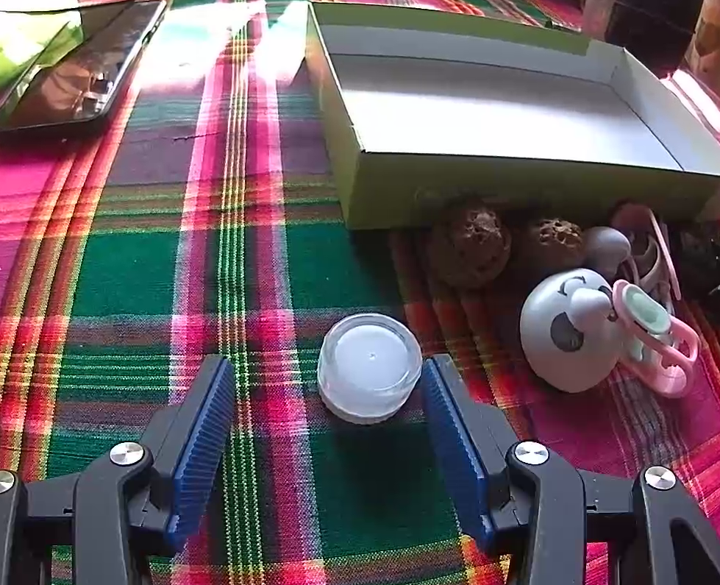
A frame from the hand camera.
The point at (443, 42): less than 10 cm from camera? No.
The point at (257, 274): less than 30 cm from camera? Yes.
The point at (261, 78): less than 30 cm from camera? Yes.
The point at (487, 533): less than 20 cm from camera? Yes.
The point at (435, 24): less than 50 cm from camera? Yes.
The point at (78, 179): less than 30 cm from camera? Yes.
